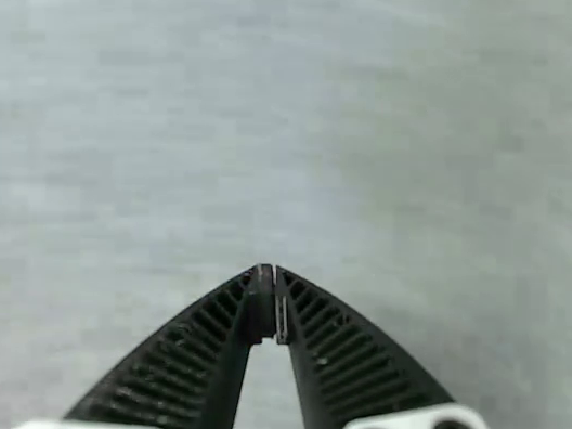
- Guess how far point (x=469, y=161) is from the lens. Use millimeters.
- Roughly 192 millimeters.
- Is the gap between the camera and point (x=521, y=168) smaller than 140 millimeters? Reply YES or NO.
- NO
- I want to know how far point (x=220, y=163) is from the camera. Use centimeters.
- Maybe 18.9 centimeters.
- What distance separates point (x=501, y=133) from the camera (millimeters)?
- Point (x=501, y=133) sits about 192 millimeters away.
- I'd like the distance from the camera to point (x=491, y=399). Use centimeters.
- Roughly 20.2 centimeters from the viewpoint.
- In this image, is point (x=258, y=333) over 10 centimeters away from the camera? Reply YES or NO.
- YES
